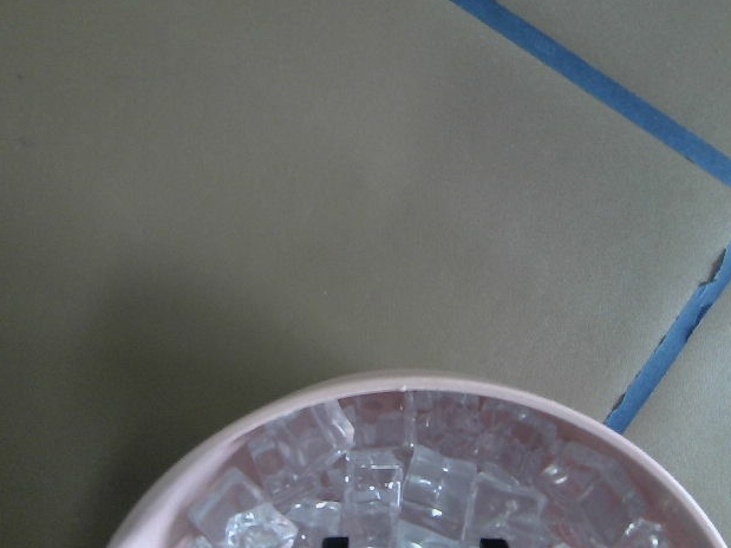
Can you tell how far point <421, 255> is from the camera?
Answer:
About 24.6 cm from the camera.
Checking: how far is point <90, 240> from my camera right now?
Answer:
Looks like 24.7 cm.
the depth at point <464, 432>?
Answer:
19.9 cm.
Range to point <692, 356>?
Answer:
Somewhere near 24.8 cm.
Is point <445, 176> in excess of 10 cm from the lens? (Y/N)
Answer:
Y.
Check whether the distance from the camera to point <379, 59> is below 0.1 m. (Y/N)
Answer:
N.
